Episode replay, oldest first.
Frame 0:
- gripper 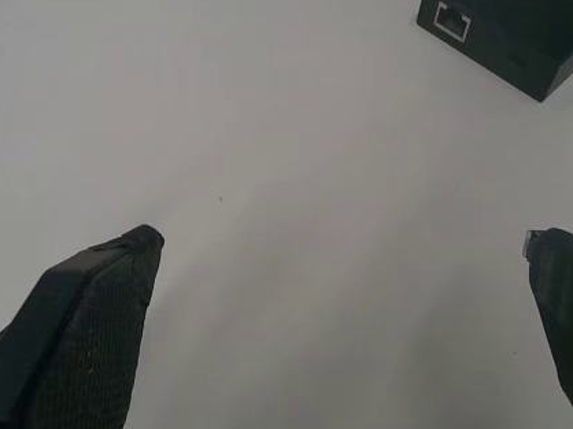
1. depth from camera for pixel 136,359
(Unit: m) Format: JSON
{"value_m": 0.090}
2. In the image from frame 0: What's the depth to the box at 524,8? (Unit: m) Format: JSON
{"value_m": 0.179}
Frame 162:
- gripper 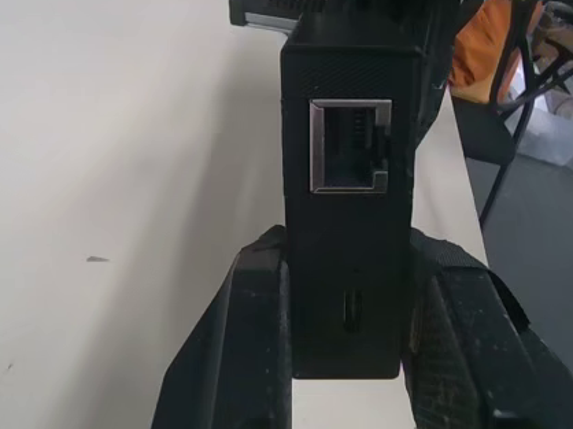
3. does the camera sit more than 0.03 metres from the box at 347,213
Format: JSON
{"value": true}
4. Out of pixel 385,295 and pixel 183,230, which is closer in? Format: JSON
{"value": "pixel 385,295"}
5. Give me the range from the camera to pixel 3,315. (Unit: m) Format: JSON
{"value_m": 0.158}
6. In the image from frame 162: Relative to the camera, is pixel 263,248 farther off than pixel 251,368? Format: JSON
{"value": true}
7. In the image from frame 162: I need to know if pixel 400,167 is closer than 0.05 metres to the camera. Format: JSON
{"value": false}
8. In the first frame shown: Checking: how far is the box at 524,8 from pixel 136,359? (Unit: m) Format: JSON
{"value_m": 0.167}
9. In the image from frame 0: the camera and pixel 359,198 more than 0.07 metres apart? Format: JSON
{"value": true}
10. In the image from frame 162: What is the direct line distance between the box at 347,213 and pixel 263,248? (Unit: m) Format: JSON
{"value_m": 0.015}
